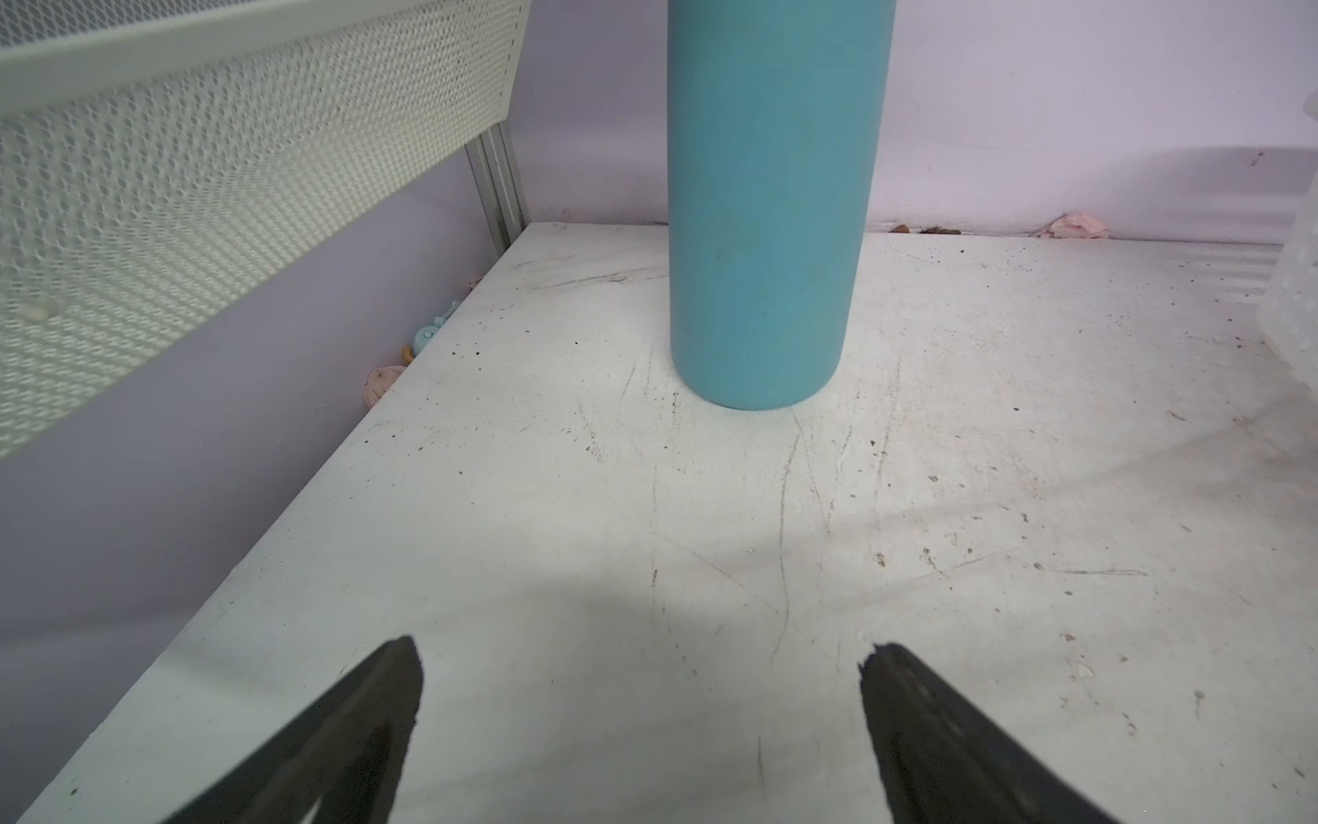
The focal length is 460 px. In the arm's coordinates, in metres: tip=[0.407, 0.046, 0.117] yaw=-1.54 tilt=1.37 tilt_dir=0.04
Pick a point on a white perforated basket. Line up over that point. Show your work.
White perforated basket: pixel (208, 130)
Where the gripper would land: (672, 803)
Error right in the image ~ -0.089 m
Error up in the image ~ 0.072 m
Image right, in the arm's axes = (cos(yaw), sin(yaw)) = (cos(-1.54), sin(-1.54)) = (0.031, -1.000)
Image up, in the arm's axes = (-sin(yaw), cos(yaw)) = (1.000, 0.031)
Move = error right * image right + error up * image up = -0.089 * (0.031, -1.000) + 0.072 * (1.000, 0.031) = (0.069, 0.091) m
New position = tip + move = (0.407, 0.046) + (0.069, 0.091) = (0.476, 0.137) m
Length of the move = sqrt(0.069**2 + 0.091**2) = 0.114 m
Lined up before moving (within 0.02 m)? 0.114 >= 0.02, so no
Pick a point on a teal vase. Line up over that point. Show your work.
Teal vase: pixel (776, 66)
Where the gripper would land: (672, 803)
Error right in the image ~ 0.052 m
Error up in the image ~ 0.145 m
Image right, in the arm's axes = (cos(yaw), sin(yaw)) = (cos(-1.54), sin(-1.54)) = (0.031, -1.000)
Image up, in the arm's axes = (-sin(yaw), cos(yaw)) = (1.000, 0.031)
Move = error right * image right + error up * image up = 0.052 * (0.031, -1.000) + 0.145 * (1.000, 0.031) = (0.147, -0.048) m
New position = tip + move = (0.407, 0.046) + (0.147, -0.048) = (0.554, -0.002) m
Length of the move = sqrt(0.147**2 + (-0.048)**2) = 0.155 m
Lined up before moving (within 0.02 m)? 0.155 >= 0.02, so no
